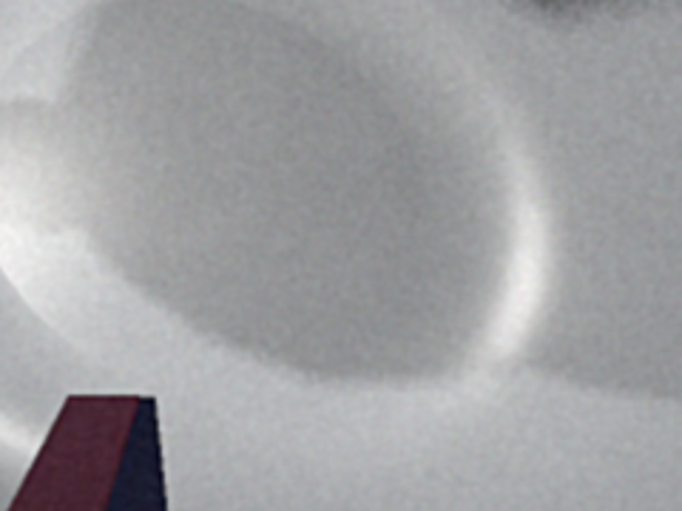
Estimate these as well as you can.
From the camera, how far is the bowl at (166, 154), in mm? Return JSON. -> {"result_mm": 159}
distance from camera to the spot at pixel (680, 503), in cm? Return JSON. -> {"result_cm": 14.9}
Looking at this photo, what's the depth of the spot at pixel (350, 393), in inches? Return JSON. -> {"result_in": 7.1}
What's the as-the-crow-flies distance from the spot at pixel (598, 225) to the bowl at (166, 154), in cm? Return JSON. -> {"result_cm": 6.9}
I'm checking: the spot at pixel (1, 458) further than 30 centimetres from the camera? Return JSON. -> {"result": false}
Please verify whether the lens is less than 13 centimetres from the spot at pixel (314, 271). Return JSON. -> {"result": false}
